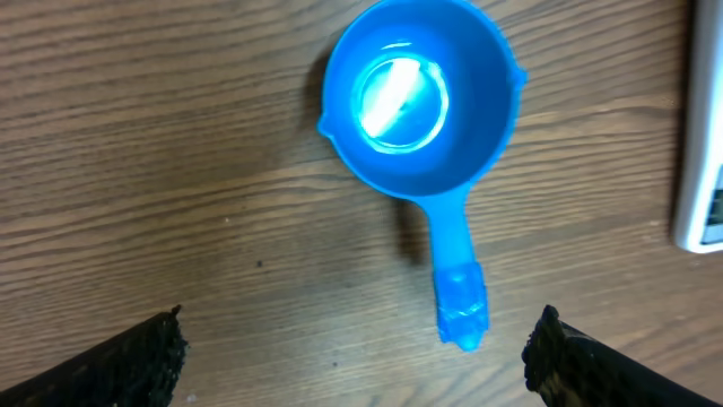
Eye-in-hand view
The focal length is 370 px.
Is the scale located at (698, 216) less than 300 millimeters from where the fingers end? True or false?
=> True.
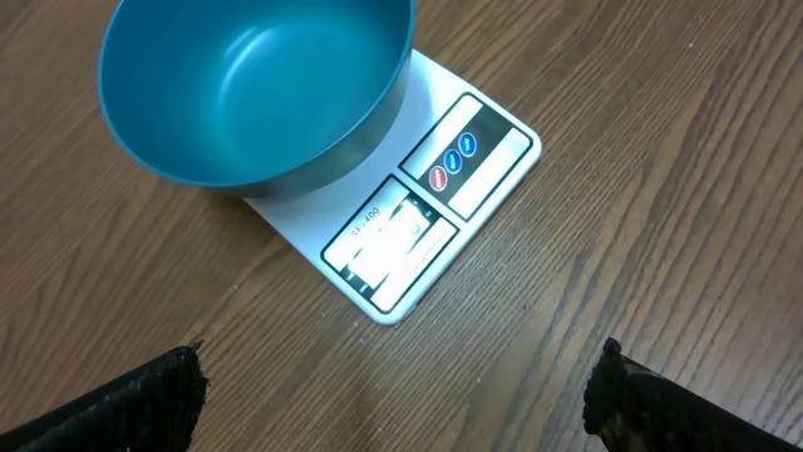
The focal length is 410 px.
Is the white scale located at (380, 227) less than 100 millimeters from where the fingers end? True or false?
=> False.
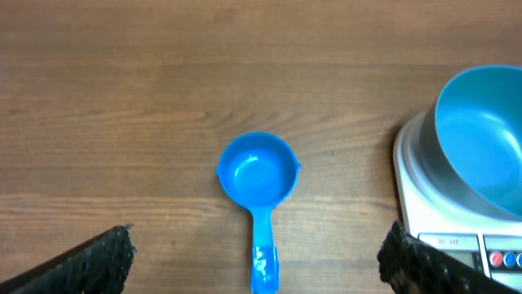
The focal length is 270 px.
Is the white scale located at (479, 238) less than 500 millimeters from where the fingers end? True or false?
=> True.
